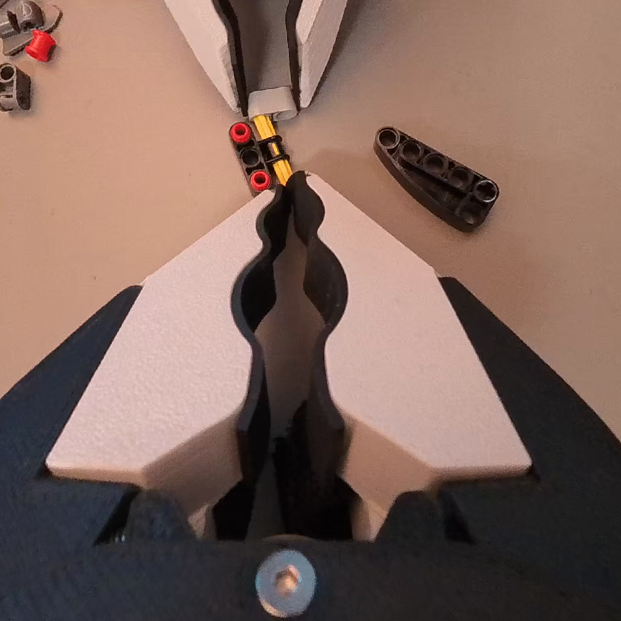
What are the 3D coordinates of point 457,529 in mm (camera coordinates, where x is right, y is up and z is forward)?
(17, -25, 64)

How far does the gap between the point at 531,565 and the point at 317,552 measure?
24mm

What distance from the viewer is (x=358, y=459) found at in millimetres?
73

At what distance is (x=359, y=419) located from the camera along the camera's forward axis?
0.238 feet

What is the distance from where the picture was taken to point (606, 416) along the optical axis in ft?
0.47

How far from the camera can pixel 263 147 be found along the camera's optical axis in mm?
146

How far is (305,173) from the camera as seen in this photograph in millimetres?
132

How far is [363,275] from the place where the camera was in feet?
0.32

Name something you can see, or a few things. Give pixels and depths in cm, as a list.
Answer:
- yellow axle (273,151): 14.6 cm
- table (594,31): 14.8 cm

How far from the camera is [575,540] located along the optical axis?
0.203ft

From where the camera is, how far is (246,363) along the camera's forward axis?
80 millimetres

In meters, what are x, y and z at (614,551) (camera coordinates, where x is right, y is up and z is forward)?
(0.033, -0.026, 0.061)
